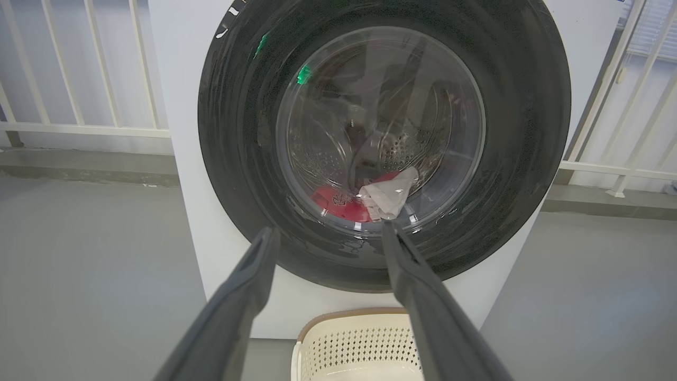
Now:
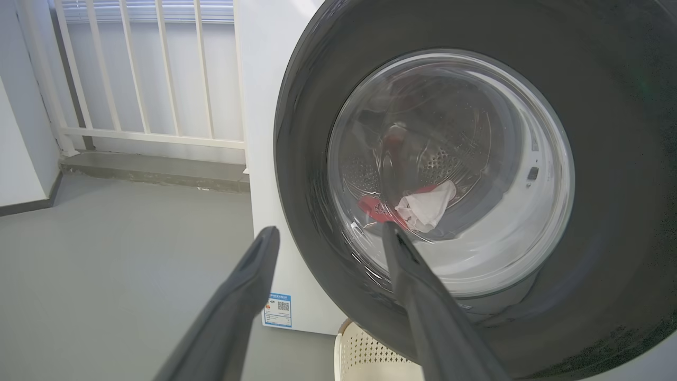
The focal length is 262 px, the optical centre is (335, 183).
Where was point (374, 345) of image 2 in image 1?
[339, 347]
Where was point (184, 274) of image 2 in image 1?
[127, 284]
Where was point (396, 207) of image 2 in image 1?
[356, 197]
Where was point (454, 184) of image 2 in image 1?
[417, 171]
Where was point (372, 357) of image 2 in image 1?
[338, 360]
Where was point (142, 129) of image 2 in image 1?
[74, 121]
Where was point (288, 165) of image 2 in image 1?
[223, 154]
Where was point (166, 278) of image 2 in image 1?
[105, 290]
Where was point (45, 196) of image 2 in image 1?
out of view
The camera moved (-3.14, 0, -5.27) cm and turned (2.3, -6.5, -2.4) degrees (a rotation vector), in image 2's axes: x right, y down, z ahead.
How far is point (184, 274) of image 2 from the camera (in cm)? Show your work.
In image 1: (127, 284)
Lens distortion: too large to triangulate
Depth ≈ 74.6 cm
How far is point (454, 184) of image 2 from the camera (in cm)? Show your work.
In image 1: (417, 171)
Lens distortion: small
Corrected for the turn = (417, 171) rotated by (-2.3, 6.5, 2.4) degrees = (451, 185)
Parallax in x = 451 − 454 = -3 px, too small to triangulate
Depth ≈ 47.7 cm
